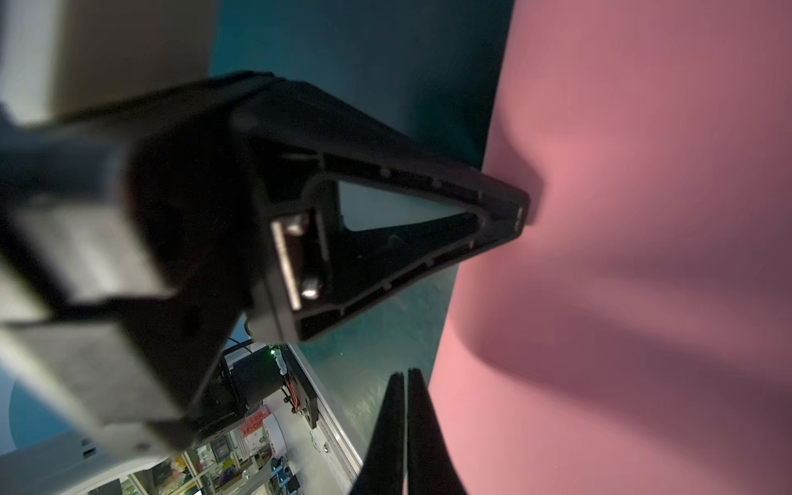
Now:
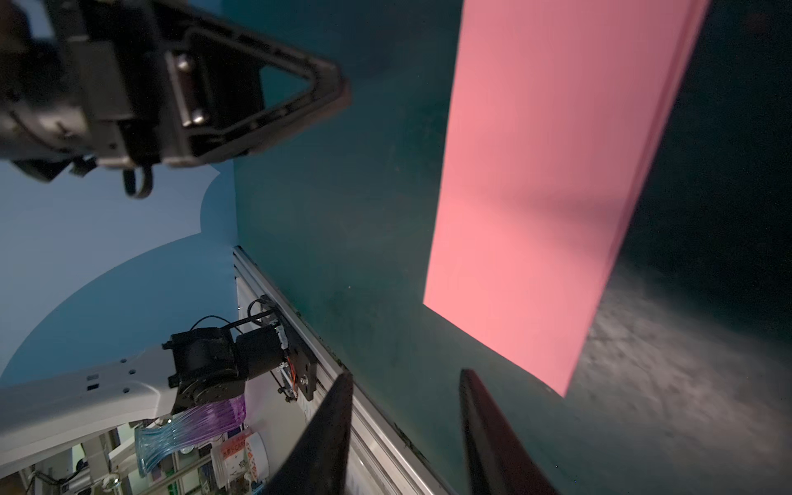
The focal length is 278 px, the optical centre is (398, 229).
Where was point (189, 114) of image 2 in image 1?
moved
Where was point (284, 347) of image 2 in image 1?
[282, 372]
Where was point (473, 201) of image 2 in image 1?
[495, 362]
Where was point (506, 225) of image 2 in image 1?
[546, 422]
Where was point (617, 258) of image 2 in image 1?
out of view
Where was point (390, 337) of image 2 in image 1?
hidden
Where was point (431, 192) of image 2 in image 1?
[434, 316]
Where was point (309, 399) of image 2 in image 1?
[313, 427]
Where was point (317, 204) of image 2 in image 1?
hidden
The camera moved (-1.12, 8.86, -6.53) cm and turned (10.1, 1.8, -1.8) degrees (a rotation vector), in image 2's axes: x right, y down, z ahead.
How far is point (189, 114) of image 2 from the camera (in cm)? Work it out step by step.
Match in image 1: it moved, so can't triangulate
Estimated depth ≈ 12.2 cm
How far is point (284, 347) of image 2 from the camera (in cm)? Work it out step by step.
Match in image 1: (282, 372)
Lens distortion: small, but non-square pixels can throw off triangulation
Estimated depth ≈ 42.6 cm
